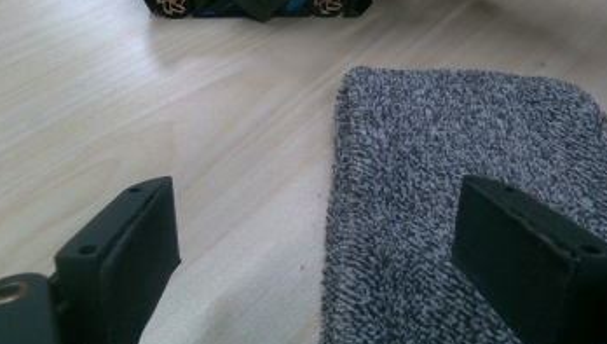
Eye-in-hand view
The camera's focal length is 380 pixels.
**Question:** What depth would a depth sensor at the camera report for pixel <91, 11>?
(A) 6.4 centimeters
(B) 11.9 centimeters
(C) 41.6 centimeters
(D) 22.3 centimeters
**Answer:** (D)

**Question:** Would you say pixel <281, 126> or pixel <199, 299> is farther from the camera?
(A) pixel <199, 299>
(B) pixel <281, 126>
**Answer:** (B)

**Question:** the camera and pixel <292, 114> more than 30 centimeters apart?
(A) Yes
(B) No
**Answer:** (B)

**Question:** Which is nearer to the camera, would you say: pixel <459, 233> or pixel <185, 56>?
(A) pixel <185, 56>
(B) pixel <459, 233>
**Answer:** (B)

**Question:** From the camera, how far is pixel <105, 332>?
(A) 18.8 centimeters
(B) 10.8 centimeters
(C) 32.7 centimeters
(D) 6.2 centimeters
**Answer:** (D)

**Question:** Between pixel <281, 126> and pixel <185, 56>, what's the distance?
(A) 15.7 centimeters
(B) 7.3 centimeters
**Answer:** (B)

